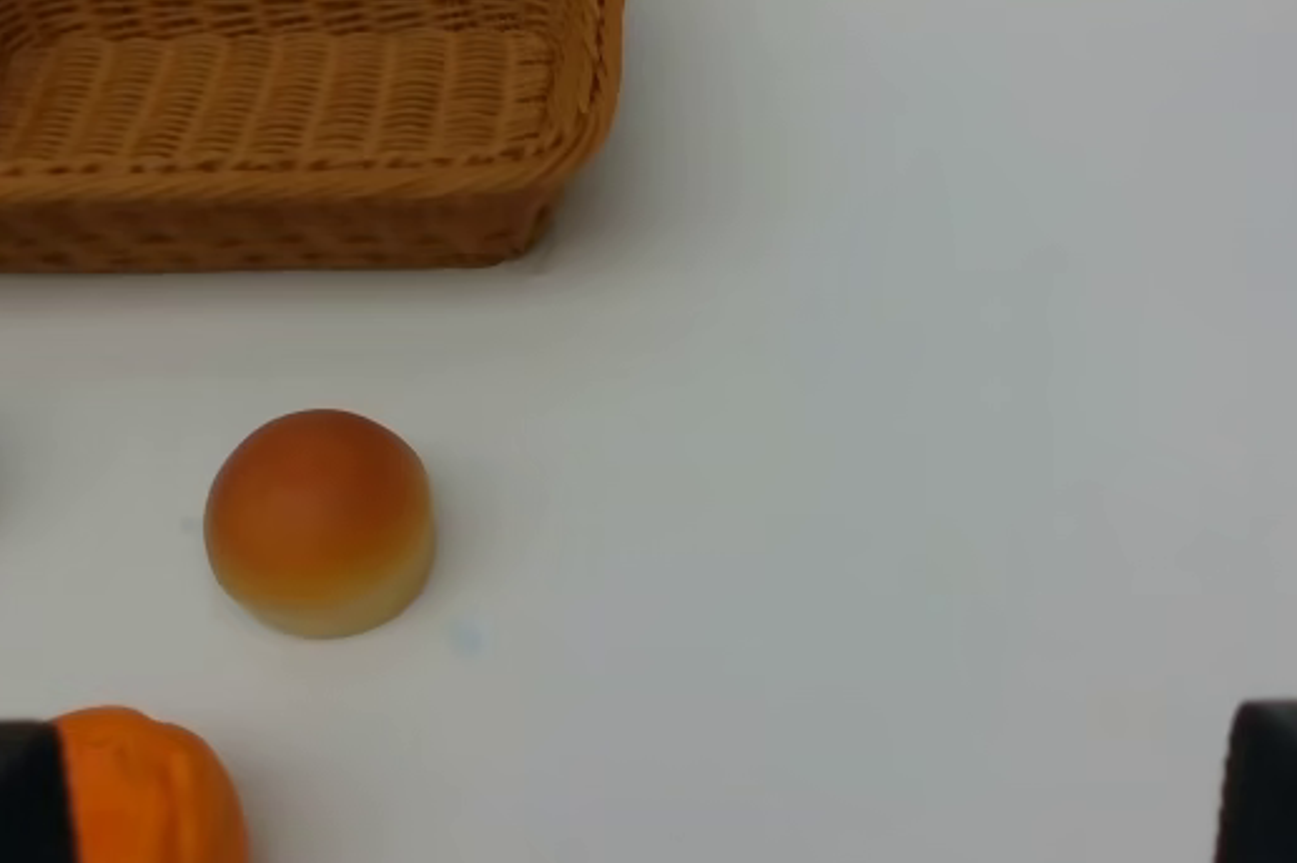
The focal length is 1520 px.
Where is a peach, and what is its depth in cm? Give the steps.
Location: (319, 518)
Opposite edges: (204, 524), (435, 524)
Size in the image = 435 - 204 = 231 px
Real size ≈ 6.5 cm
Depth = focal length × real size / size in the image = 1520 × 6.5 / 231 = 42.8 cm
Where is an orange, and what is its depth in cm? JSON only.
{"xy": [151, 846], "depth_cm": 34.5}
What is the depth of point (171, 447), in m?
0.504
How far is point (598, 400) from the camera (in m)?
0.504
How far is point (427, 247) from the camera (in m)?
0.539
